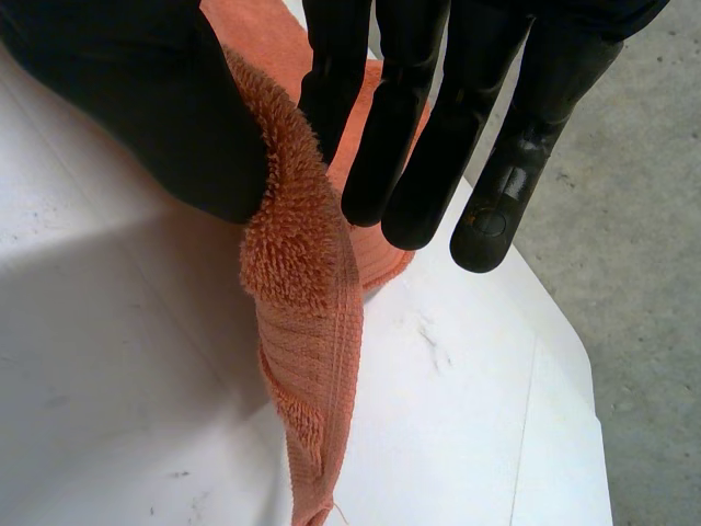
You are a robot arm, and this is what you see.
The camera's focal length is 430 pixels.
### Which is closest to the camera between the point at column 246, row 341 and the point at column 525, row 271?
the point at column 246, row 341

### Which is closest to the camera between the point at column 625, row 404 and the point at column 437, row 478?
the point at column 437, row 478

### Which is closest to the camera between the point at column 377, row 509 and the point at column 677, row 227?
the point at column 377, row 509

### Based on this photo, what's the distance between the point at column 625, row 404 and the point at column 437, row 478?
56 cm

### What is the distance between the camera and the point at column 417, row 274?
34 cm

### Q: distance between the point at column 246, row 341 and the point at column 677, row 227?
59 cm

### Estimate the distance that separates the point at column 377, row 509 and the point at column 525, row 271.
48 cm

